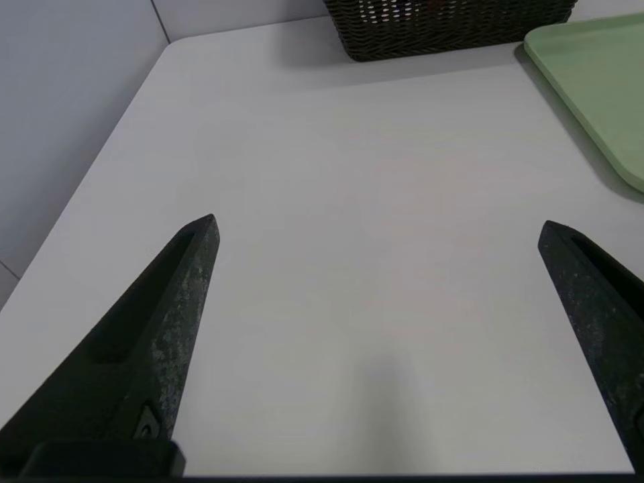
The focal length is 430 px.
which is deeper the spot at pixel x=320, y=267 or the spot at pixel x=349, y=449 The spot at pixel x=320, y=267
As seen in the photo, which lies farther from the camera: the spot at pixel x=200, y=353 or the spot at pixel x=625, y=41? The spot at pixel x=625, y=41
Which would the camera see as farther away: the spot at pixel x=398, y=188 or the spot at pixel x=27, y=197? The spot at pixel x=27, y=197
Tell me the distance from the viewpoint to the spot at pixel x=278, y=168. 0.362 m
